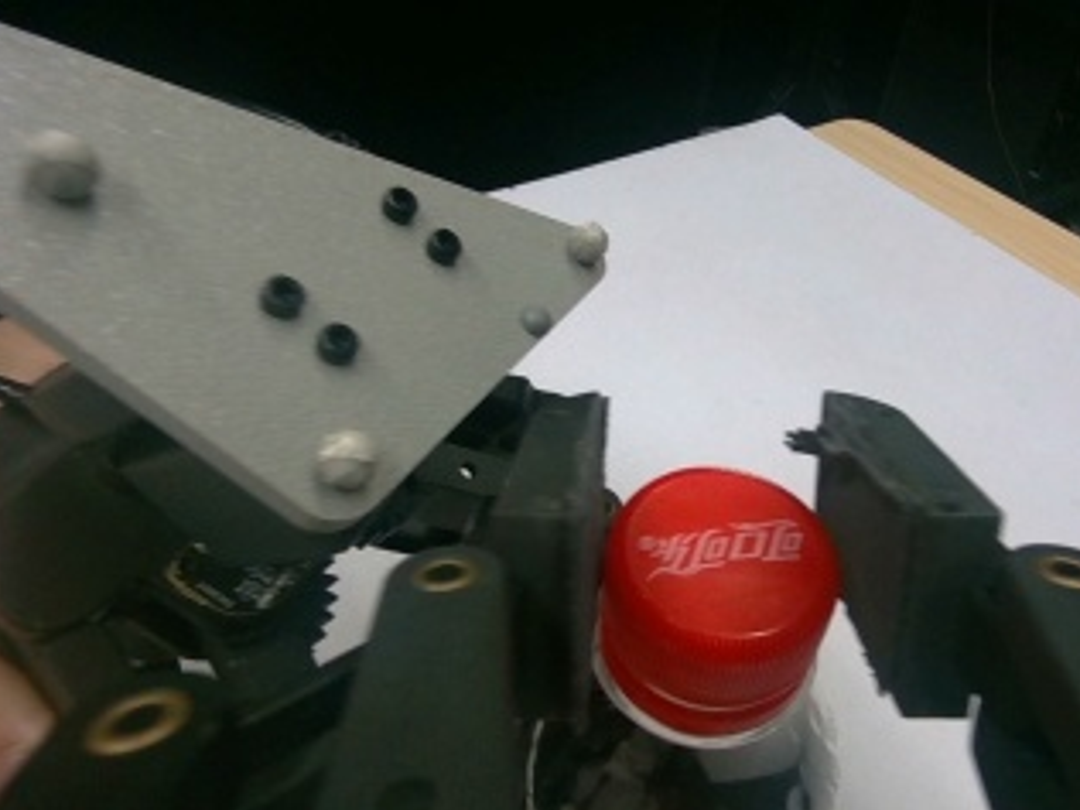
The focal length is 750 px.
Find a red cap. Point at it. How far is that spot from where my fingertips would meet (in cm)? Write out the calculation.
Where the fingertips would meet: pixel (703, 452), depth: about 11.2 cm
Red cap: pixel (719, 596), depth: about 9.4 cm
Forward = object depth - fingertip depth = 9.4 - 11.2 = -1.8 cm
Right of the fingertips: about 0.1 cm
Down from the fingertips: about 1.7 cm
Distance = sqrt(forward^2 + right^2 + down^2) = sqrt((-1.8)^2 + 0.1^2 + 1.7^2) = 2.5 cm
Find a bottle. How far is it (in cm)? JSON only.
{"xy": [702, 743], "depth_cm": 9.9}
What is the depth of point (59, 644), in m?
0.08
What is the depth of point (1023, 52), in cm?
139.7
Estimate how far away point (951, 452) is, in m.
0.35
